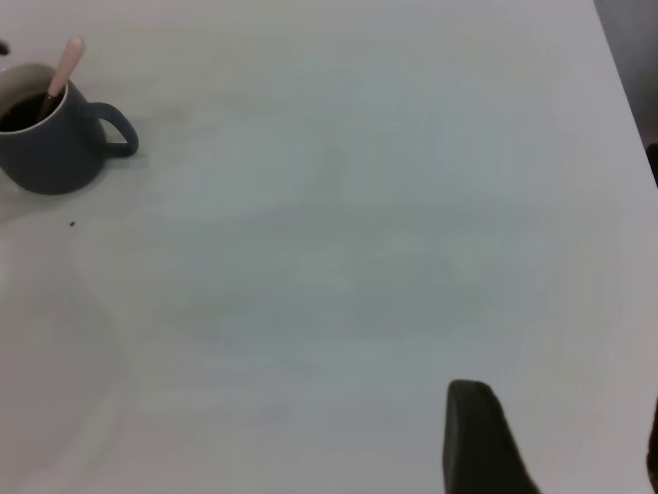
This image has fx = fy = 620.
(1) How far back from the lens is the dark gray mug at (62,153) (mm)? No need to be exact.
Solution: Around 543 mm.
